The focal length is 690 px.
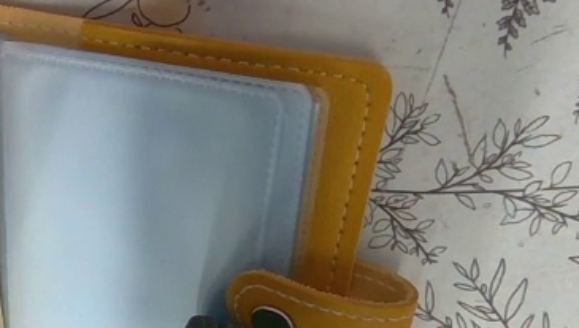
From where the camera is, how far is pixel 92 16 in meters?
0.133

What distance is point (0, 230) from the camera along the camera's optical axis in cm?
14.1

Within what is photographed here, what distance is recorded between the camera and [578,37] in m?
0.127

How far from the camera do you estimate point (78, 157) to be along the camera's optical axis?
13.4 centimetres

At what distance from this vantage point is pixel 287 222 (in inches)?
5.29

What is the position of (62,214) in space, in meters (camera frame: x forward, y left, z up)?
(0.138, 0.047, -0.010)

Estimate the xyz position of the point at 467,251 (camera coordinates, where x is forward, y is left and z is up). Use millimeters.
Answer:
(142, -36, -18)

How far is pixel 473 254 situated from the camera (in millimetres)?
142

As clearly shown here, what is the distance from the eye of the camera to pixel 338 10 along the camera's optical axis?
0.423 feet

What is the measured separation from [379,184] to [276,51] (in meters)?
0.033

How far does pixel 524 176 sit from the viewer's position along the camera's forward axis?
0.136 meters

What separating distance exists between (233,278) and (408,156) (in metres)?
0.042

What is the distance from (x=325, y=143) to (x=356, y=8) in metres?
0.024

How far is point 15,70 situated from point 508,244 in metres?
0.102

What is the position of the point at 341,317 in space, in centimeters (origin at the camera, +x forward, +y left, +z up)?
(13.0, -1.0, -2.9)

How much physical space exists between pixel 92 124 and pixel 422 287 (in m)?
0.075

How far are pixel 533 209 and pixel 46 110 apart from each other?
96 millimetres

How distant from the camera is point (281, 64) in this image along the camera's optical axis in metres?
0.130
